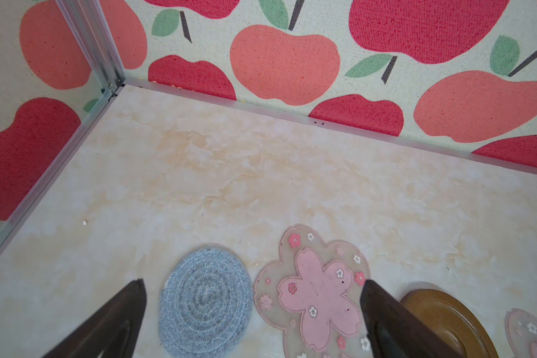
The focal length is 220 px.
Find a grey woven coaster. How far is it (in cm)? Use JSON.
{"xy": [207, 293], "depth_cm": 25.7}
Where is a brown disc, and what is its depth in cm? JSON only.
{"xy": [433, 306], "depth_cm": 26.9}
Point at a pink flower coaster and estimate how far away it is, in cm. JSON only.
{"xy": [308, 286], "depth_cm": 27.4}
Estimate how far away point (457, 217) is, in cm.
34.7
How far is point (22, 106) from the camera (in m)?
0.314
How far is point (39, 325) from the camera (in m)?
0.230
